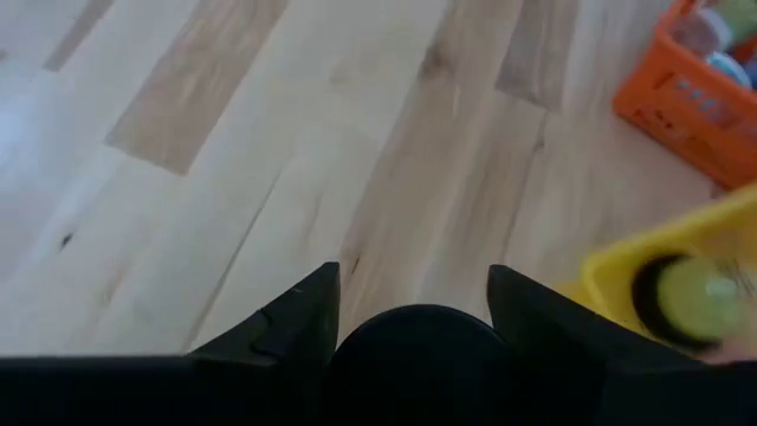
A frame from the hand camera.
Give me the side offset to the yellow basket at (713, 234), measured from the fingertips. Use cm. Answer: The left/right displacement of the yellow basket at (713, 234) relative to the tool tip is 15 cm to the right.
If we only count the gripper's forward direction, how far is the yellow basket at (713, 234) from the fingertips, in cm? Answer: The axial distance from the jaws to the yellow basket at (713, 234) is 7 cm.
